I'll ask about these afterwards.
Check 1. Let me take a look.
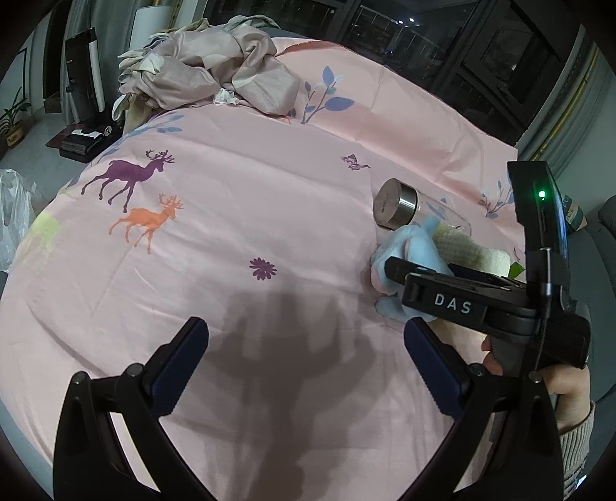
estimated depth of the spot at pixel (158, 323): 14.1 centimeters
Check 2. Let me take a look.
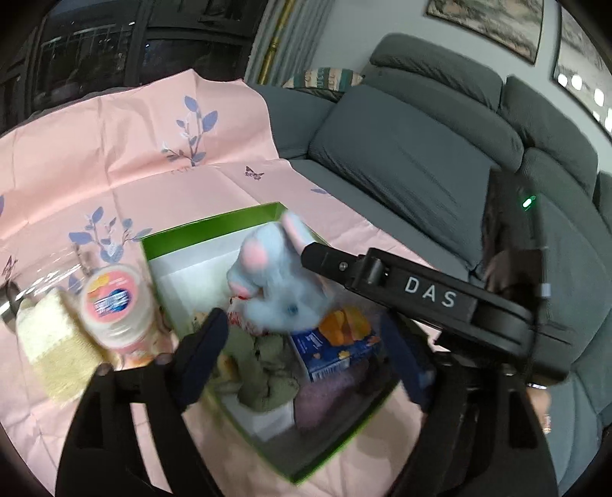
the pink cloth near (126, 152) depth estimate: 36.6 centimeters
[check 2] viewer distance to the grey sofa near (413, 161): 58.8 centimeters
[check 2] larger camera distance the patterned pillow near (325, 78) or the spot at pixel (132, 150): the patterned pillow near (325, 78)
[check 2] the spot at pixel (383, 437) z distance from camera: 18.3 centimeters
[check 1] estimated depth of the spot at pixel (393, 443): 13.8 centimeters
